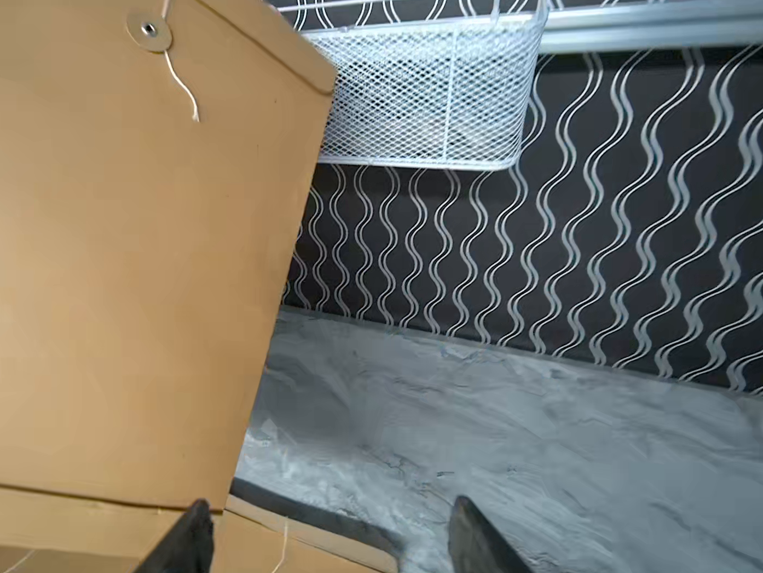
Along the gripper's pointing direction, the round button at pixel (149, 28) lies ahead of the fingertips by 177 mm.
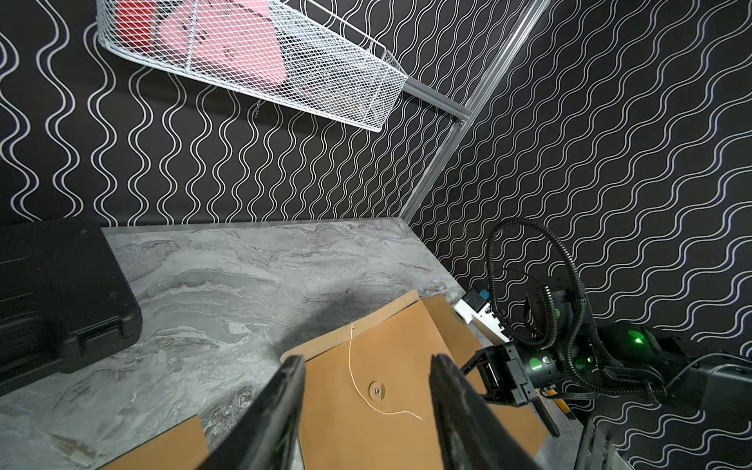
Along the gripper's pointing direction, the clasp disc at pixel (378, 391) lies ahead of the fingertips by 178 mm.
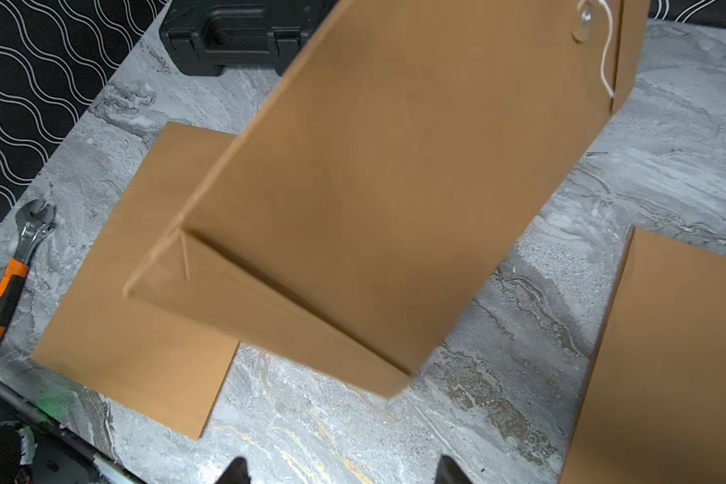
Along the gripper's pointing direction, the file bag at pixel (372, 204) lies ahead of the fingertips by 100 mm.
